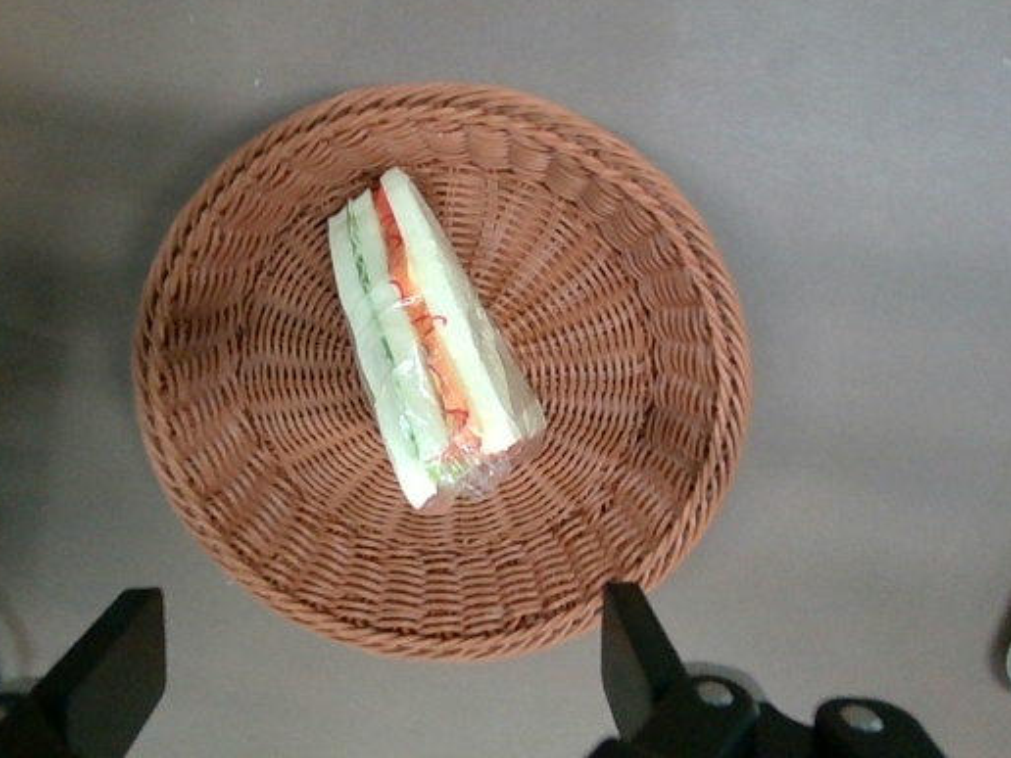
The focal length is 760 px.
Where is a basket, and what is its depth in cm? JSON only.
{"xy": [236, 406], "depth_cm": 40.7}
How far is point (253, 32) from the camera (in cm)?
37.3
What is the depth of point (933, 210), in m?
0.390
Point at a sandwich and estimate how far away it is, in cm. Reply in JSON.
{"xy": [426, 339], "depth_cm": 31.5}
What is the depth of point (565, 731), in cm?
47.6
